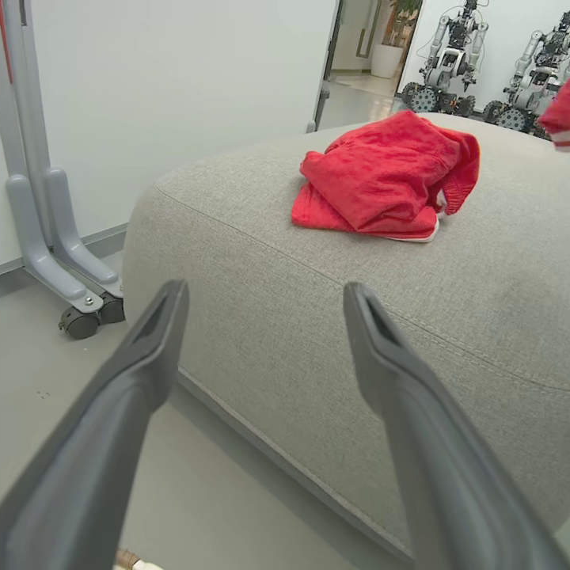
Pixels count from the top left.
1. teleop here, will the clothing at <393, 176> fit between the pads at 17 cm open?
Yes
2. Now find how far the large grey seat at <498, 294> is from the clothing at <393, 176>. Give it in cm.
13.4 cm
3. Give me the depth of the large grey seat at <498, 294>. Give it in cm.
32.5 cm
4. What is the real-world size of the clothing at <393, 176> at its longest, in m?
0.170 m
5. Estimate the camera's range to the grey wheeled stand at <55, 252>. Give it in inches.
30.0 in
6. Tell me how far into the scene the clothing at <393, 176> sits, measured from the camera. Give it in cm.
34.4 cm
